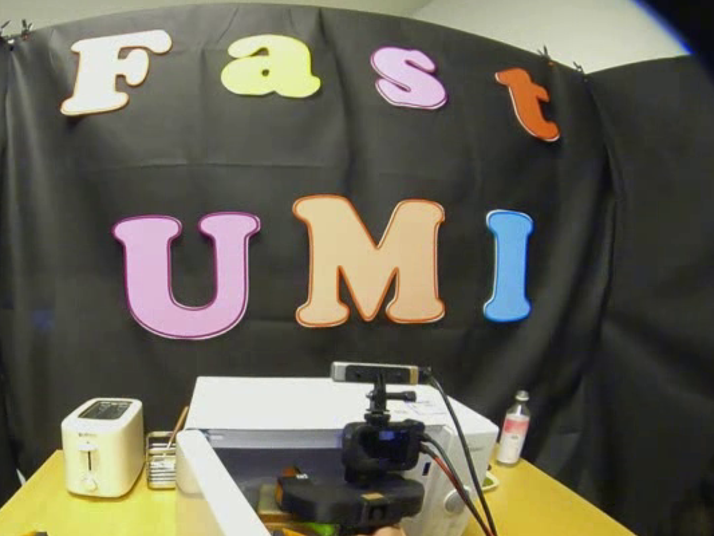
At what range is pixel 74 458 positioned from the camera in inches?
20.03

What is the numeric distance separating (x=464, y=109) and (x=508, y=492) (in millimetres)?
983

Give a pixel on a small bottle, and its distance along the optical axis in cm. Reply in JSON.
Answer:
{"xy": [515, 428], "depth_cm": 84.6}

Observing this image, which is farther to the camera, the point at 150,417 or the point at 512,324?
the point at 512,324

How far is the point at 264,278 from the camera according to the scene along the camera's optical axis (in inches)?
34.46

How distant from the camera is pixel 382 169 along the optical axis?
38.20 inches

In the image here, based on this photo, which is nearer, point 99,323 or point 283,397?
point 283,397

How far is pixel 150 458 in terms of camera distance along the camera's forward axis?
2.036ft

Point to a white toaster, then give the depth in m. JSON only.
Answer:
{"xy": [102, 445], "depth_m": 0.525}

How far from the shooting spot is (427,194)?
0.99 metres

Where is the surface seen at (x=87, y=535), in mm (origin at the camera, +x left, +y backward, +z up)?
(347, -404, -434)

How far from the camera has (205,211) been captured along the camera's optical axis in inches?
34.02

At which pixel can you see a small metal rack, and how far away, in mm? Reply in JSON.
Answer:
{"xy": [161, 458], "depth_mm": 626}

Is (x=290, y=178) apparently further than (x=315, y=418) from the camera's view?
Yes

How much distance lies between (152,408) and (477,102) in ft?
3.94

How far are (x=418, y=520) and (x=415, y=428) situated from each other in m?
0.20

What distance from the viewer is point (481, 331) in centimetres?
98.3

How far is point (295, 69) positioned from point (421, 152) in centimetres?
36.7

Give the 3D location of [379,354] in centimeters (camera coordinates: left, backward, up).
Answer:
(-5.4, -91.7, -20.4)

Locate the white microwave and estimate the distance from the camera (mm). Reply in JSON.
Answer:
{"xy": [306, 408], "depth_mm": 531}

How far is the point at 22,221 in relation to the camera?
28.59 inches
